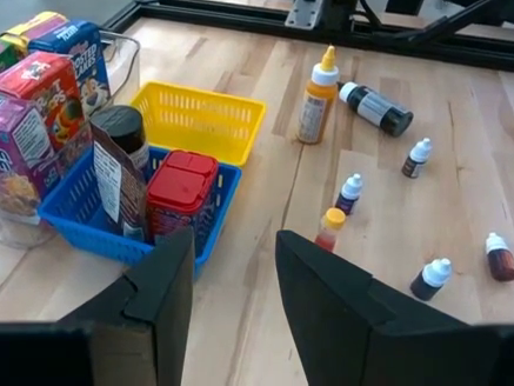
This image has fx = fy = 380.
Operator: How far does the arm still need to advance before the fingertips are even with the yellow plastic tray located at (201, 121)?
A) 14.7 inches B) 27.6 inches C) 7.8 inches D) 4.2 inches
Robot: A
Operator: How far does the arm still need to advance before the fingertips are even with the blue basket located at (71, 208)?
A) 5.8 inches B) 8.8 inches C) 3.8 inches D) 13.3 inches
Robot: B
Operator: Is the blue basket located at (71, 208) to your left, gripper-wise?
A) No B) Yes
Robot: B
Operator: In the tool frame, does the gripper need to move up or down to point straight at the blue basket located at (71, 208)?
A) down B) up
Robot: A
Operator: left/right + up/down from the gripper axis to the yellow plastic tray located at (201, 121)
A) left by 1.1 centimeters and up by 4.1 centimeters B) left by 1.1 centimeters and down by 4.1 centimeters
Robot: B
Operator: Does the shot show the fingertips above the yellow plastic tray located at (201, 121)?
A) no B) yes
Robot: A
